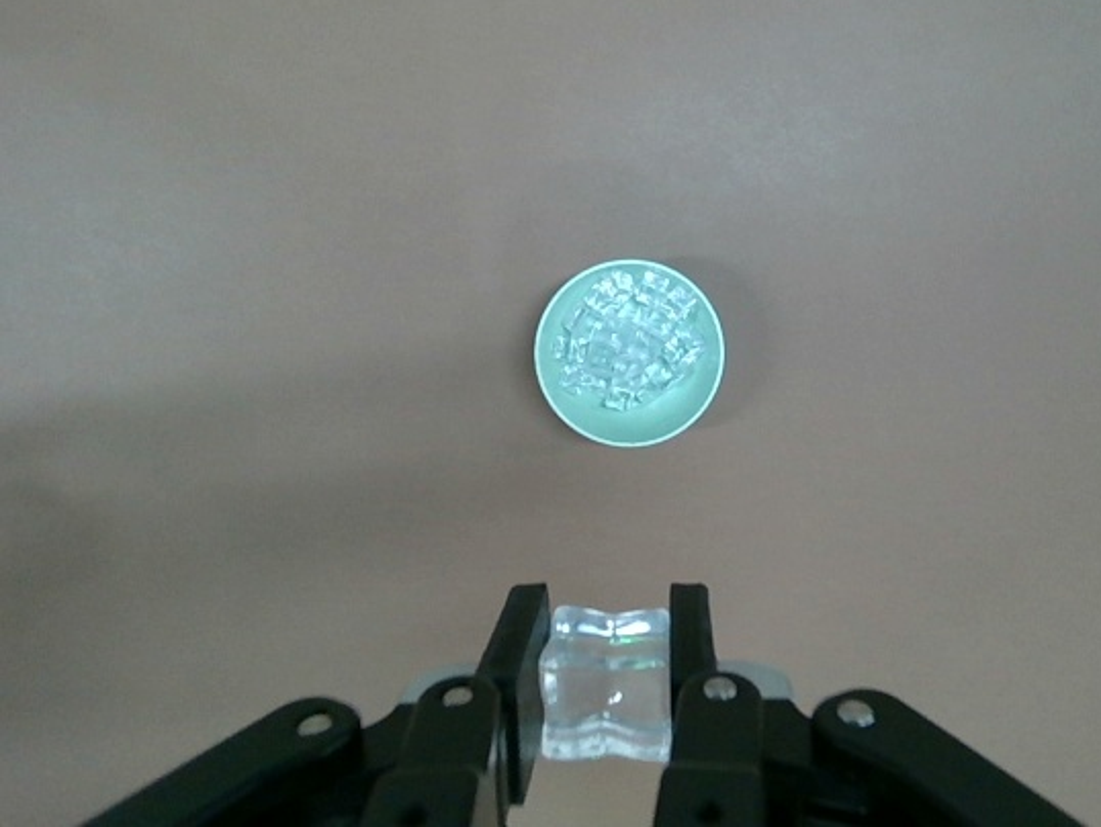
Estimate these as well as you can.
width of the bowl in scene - 137 millimetres
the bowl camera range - 577 millimetres
